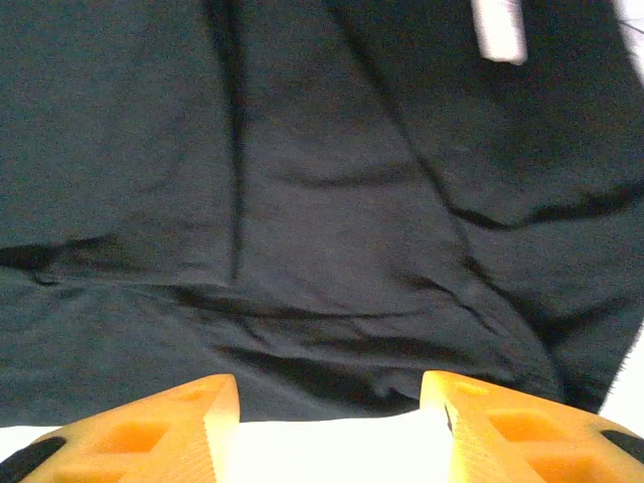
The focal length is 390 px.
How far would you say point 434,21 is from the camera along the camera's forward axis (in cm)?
13.9

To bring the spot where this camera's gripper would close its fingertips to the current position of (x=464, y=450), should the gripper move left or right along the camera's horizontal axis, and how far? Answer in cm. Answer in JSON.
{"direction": "right", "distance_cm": 2.3}

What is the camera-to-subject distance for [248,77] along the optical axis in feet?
0.540

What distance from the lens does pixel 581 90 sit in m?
0.132

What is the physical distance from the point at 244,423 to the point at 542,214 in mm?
190

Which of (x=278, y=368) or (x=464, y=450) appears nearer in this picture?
(x=464, y=450)

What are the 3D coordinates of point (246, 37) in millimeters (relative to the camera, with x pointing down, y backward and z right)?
(-83, -160, -32)

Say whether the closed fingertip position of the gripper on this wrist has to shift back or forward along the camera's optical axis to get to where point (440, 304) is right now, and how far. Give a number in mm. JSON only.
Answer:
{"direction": "forward", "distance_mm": 76}

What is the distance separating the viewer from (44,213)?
0.222 meters

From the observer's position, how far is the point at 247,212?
0.183 meters

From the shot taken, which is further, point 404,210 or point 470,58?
point 404,210

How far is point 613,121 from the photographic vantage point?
5.20 inches

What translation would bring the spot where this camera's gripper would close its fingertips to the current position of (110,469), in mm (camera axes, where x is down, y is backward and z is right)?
(-2, 36, -33)

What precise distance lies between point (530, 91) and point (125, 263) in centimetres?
20.2

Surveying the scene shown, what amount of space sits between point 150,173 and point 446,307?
15.4 cm

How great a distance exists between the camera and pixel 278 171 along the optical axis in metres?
0.173

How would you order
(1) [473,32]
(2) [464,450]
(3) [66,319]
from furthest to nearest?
1. (3) [66,319]
2. (1) [473,32]
3. (2) [464,450]

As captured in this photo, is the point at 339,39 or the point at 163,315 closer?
the point at 339,39

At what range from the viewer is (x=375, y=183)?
163 mm

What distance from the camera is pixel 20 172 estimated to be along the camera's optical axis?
218mm

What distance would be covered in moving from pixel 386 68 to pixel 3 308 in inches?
11.04

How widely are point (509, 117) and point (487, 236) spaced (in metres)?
0.046

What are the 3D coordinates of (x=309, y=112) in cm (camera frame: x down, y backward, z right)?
(-5.3, -16.2, -0.6)

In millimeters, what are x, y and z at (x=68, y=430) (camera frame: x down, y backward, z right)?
(32, -66, -43)

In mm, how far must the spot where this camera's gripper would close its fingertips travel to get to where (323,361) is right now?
103

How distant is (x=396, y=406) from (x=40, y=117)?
9.22 inches

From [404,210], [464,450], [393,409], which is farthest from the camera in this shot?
[393,409]
